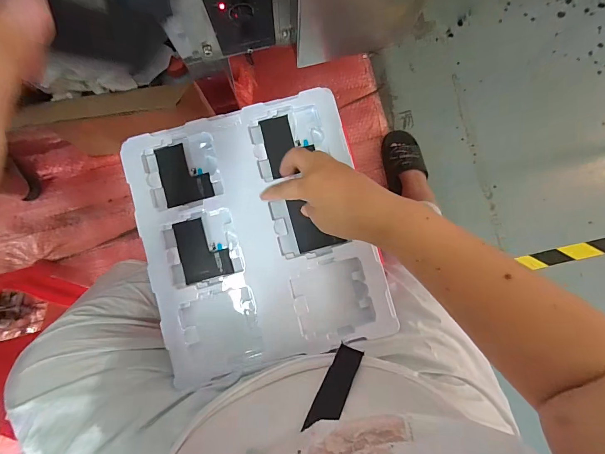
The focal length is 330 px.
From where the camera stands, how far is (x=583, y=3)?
1.01 meters

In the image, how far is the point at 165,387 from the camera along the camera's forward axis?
398mm

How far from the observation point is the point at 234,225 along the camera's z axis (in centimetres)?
41.5

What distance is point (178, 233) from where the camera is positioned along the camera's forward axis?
1.363 ft

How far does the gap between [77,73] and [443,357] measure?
77.9 cm

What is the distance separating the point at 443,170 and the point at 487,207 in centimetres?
15.5

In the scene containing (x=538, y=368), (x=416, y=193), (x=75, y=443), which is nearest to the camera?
(x=538, y=368)

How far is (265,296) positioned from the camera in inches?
16.39

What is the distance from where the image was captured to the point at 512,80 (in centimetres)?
98.0

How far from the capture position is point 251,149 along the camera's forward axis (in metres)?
0.41

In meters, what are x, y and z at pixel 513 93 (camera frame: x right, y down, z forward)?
(0.606, -0.387, 0.979)

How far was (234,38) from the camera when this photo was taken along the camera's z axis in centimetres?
32.5

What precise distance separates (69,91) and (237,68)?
0.38 m

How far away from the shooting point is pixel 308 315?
416 millimetres

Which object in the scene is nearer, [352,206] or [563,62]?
[352,206]

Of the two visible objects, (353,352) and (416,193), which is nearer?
(353,352)

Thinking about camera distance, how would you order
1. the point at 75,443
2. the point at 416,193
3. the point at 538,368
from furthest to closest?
the point at 416,193 > the point at 75,443 > the point at 538,368

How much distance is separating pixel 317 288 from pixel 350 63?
74.4 cm

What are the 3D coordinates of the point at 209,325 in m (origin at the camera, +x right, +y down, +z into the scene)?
(-0.117, 0.123, 0.414)

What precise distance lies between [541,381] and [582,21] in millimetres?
1235

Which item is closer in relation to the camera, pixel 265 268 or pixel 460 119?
pixel 265 268

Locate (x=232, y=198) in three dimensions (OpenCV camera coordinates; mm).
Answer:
(-88, -36, 413)

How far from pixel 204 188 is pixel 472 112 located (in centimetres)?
86.7
